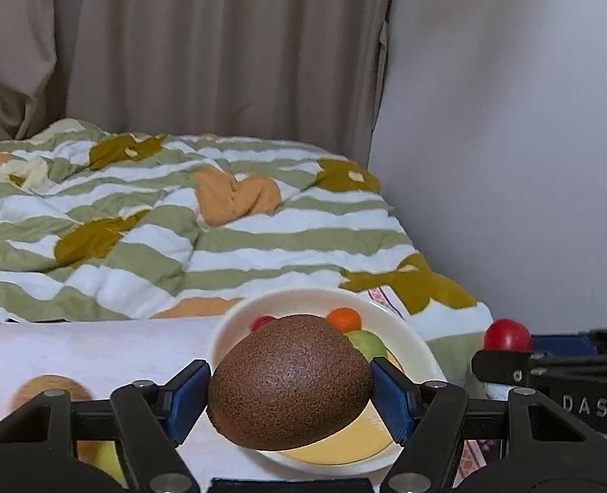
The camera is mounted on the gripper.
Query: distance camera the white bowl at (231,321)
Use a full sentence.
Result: From where the picture was taken, the white bowl at (231,321) is about 349 millimeters away.
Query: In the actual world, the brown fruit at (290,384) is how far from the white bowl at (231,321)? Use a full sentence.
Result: The actual distance between the brown fruit at (290,384) and the white bowl at (231,321) is close to 233 millimeters.
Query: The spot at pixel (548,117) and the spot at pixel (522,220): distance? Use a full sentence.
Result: The estimated distance from the spot at pixel (522,220) to the spot at pixel (548,117) is 226 millimeters.
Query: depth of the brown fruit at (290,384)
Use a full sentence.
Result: The depth of the brown fruit at (290,384) is 125 millimeters.
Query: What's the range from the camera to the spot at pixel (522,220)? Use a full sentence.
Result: The distance between the lens and the spot at pixel (522,220) is 768 millimeters.
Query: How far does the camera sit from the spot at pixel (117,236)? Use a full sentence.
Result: The distance between the camera and the spot at pixel (117,236) comes out to 718 millimeters.
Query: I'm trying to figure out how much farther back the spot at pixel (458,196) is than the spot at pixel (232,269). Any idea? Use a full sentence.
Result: The distance from the camera to the spot at pixel (458,196) minus the distance to the spot at pixel (232,269) comes out to 215 millimeters.
